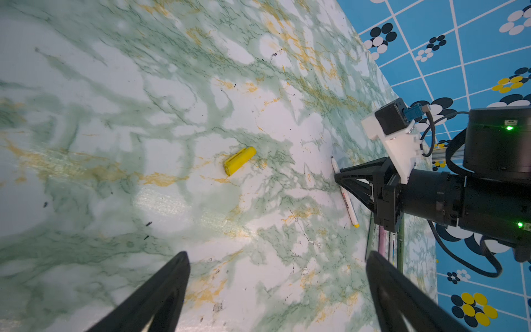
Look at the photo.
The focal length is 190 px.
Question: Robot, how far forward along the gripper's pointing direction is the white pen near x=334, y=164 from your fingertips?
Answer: Approx. 21.7 cm.

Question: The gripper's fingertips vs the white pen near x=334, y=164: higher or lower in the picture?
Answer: In the picture, the gripper's fingertips appear lower than the white pen near x=334, y=164.

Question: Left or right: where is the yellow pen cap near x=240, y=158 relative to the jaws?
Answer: Left.

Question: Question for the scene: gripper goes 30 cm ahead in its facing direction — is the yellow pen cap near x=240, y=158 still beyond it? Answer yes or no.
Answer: No

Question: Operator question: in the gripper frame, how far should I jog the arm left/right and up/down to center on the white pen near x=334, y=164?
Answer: It's 10.4 cm right and 6.8 cm down.

